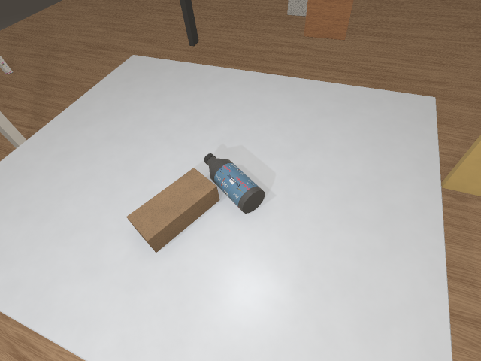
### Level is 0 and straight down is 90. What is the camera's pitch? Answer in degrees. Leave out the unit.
51

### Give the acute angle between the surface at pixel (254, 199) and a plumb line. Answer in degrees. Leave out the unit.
0

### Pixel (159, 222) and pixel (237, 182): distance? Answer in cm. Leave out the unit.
19

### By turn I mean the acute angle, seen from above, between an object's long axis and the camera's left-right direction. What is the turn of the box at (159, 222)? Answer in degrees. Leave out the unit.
45

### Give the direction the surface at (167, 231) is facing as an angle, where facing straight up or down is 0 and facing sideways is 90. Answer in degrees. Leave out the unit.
90

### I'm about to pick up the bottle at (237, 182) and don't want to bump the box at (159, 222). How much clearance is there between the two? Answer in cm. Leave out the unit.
1

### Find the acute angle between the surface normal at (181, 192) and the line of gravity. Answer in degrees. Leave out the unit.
0

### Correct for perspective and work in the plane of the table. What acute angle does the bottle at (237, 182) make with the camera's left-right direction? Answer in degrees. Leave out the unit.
52

